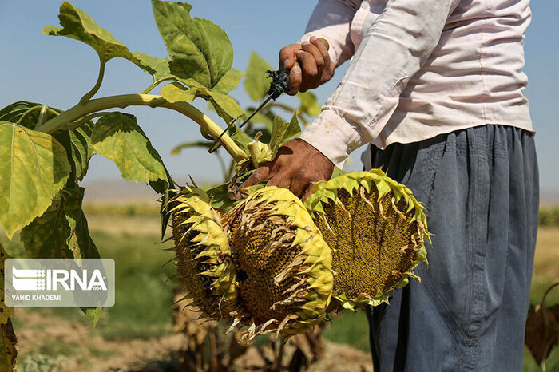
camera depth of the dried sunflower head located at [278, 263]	1.23 m
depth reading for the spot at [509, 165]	1.57 m
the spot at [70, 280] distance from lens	1.53 m
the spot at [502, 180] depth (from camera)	1.54 m
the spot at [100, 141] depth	1.35 m
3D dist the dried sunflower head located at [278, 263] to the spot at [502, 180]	0.51 m
